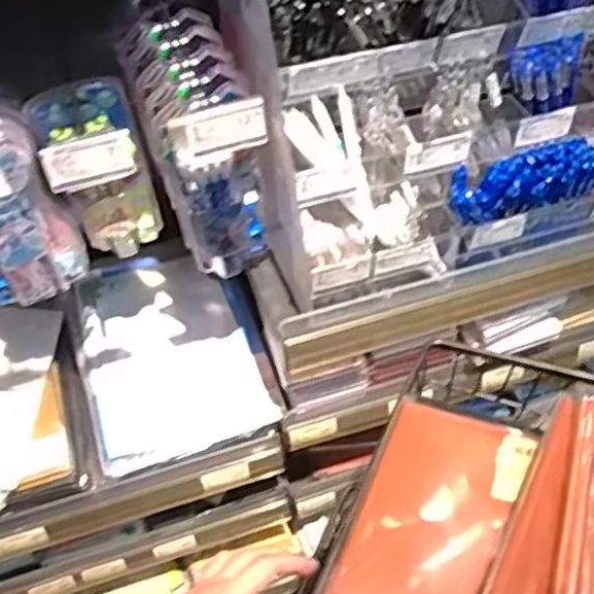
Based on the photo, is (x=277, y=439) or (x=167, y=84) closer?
(x=167, y=84)

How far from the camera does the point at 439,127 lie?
718mm

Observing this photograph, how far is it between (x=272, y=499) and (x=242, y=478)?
0.573ft

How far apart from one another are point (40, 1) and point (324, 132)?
380 mm

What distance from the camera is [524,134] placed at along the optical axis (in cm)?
74.8

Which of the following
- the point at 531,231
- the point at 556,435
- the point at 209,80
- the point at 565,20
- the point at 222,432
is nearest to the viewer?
the point at 556,435

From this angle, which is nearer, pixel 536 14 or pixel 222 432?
pixel 536 14

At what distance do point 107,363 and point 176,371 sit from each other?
0.312 feet

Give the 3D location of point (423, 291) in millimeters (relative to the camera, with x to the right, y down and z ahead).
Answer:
(149, -6, 814)

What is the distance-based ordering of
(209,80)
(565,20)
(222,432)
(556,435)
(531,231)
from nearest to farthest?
1. (556,435)
2. (209,80)
3. (565,20)
4. (531,231)
5. (222,432)

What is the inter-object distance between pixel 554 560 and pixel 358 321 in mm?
355

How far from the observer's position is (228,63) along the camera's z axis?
2.267 feet

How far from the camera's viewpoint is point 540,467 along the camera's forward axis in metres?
0.564

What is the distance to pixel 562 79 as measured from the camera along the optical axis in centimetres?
71.7

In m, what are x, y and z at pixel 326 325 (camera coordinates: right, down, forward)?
(0.035, 0.034, 0.799)

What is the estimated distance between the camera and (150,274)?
3.486 ft

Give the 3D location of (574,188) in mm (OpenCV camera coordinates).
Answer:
(311, -121, 773)

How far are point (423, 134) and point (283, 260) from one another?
219 mm

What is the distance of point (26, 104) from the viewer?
0.641 metres

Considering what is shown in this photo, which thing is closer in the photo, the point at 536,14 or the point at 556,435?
the point at 556,435

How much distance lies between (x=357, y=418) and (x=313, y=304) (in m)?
0.264

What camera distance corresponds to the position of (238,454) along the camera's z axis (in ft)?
3.167

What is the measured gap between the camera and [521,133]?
2.450ft
